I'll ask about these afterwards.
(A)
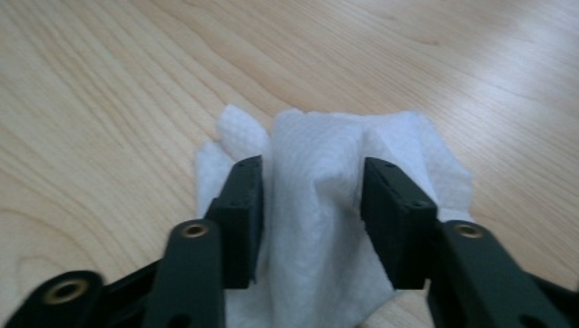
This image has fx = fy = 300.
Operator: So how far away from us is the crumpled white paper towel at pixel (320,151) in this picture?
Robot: 3.7in.
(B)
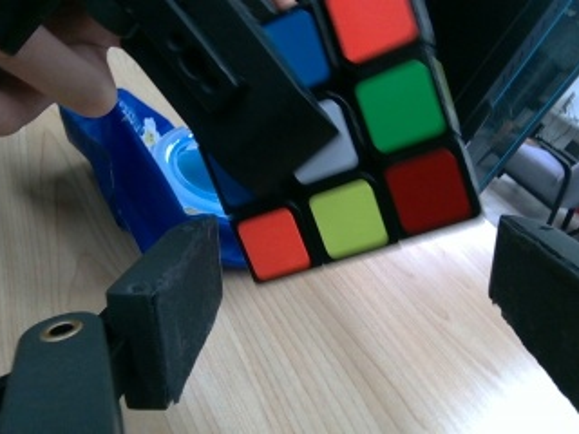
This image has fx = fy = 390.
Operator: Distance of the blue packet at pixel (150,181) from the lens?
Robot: 7.8in.
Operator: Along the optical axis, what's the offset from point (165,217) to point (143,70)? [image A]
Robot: 1.5in.
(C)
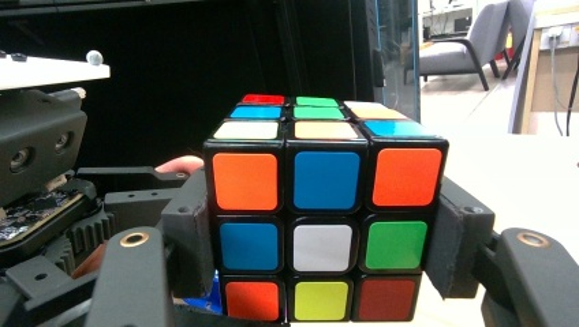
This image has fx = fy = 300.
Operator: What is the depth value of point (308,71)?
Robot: 59.5in.
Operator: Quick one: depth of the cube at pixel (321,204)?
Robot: 2.9in.
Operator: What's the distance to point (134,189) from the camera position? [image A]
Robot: 4.3in.
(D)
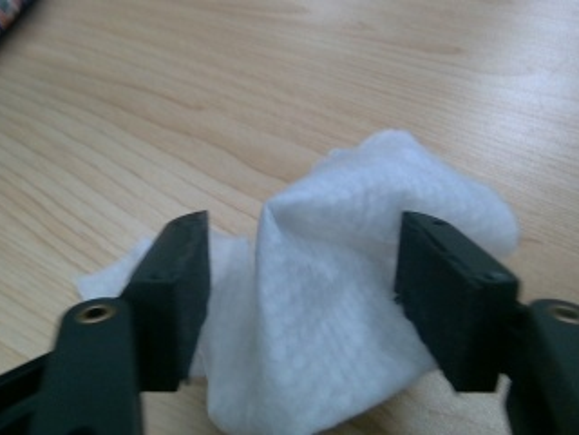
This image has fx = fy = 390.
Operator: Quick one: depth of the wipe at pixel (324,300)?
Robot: 3.5in.
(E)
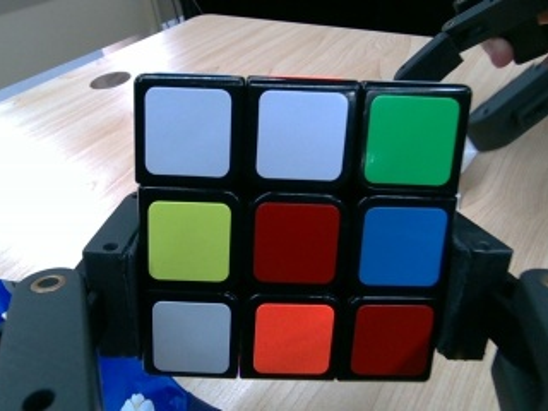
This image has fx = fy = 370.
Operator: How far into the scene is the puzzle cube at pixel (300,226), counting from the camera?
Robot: 2.8in.
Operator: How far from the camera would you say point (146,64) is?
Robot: 17.8in.
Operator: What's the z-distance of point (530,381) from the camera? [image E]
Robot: 2.4in.
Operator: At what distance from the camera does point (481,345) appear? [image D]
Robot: 2.7in.
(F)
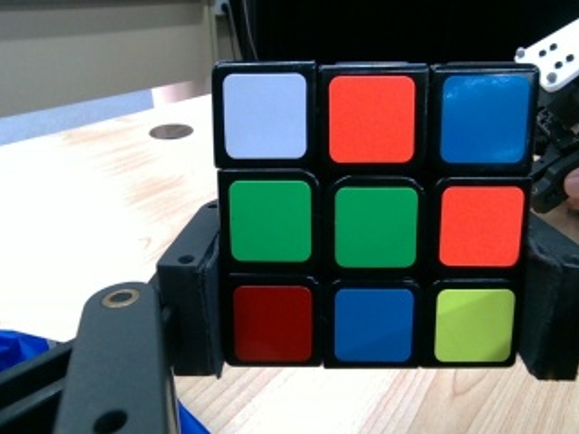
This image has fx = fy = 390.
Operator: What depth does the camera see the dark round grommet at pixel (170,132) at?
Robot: 18.2in.
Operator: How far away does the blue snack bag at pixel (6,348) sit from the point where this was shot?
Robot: 7.0in.
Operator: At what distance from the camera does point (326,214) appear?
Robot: 3.0in.
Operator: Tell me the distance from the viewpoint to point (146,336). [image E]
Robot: 2.9in.
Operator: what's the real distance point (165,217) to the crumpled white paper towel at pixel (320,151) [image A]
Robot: 2.4in.
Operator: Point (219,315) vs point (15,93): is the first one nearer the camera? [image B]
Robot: No.
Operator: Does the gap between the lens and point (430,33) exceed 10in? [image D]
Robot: No.
